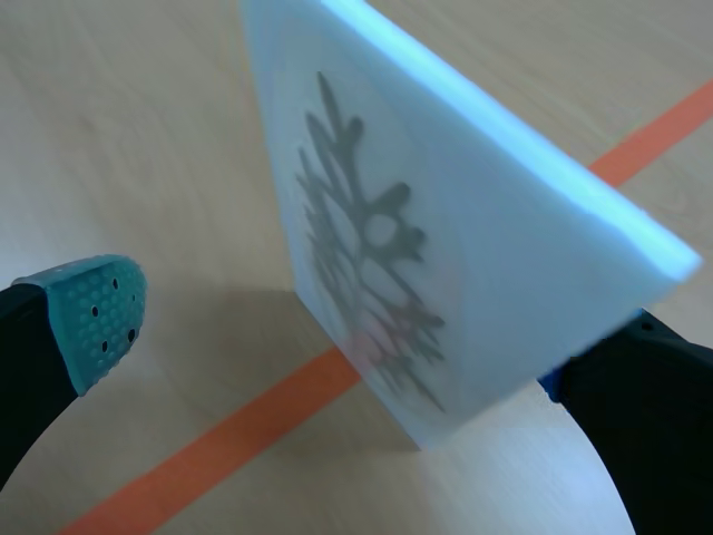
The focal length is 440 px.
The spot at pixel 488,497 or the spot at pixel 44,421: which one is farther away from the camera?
the spot at pixel 488,497
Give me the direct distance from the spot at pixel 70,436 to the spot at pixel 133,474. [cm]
3.3 centimetres
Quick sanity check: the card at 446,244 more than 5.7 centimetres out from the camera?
yes
